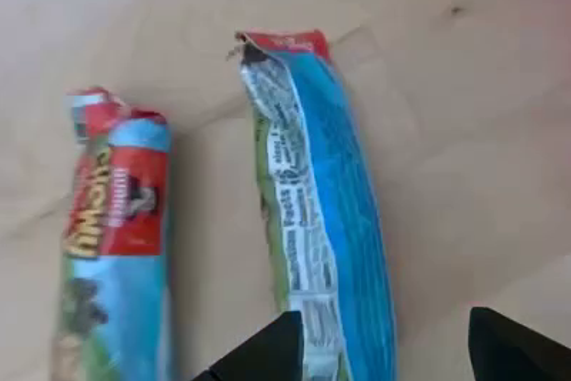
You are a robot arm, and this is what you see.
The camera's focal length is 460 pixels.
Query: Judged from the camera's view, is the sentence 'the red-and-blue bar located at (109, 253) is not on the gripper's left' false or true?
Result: False.
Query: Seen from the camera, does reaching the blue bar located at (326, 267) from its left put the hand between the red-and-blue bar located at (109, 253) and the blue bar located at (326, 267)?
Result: Yes.
